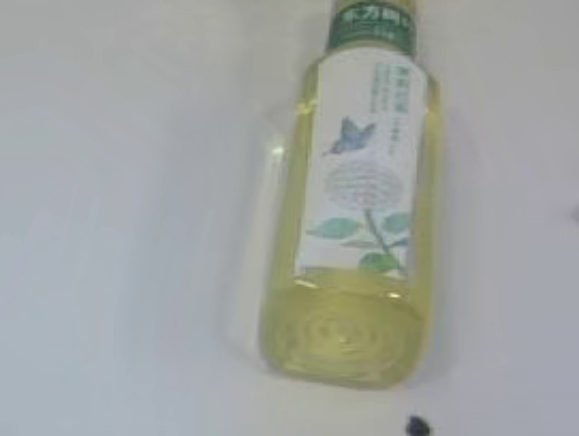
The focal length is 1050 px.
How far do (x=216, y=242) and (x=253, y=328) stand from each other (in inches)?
1.79

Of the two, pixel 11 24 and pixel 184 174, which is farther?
pixel 11 24

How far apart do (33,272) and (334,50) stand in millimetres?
159

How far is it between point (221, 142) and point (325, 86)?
72 mm

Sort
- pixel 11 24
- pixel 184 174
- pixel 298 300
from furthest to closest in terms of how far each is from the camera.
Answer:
pixel 11 24 → pixel 184 174 → pixel 298 300

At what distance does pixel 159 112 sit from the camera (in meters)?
0.491

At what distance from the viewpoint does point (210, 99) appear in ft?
1.641

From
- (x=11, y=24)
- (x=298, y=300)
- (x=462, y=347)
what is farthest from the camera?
(x=11, y=24)

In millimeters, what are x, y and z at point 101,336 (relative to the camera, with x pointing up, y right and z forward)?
(-47, -74, 408)

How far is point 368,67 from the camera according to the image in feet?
1.423

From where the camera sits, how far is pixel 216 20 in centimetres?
53.7

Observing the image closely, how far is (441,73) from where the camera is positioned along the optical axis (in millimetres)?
527

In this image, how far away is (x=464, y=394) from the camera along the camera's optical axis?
1.342 ft

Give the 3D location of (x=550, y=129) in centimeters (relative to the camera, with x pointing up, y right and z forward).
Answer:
(4.1, 12.1, 50.9)

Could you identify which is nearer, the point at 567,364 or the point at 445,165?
the point at 567,364

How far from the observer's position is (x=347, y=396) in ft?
1.321

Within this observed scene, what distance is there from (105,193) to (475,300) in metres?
0.163

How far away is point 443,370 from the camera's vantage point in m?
0.415

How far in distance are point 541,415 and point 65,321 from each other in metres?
0.187

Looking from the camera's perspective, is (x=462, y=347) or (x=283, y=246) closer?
(x=283, y=246)

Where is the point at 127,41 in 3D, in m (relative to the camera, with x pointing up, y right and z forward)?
(0.088, -0.081, 0.520)

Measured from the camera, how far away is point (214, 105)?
1.632 feet

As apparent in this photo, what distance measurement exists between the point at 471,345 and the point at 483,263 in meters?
0.042
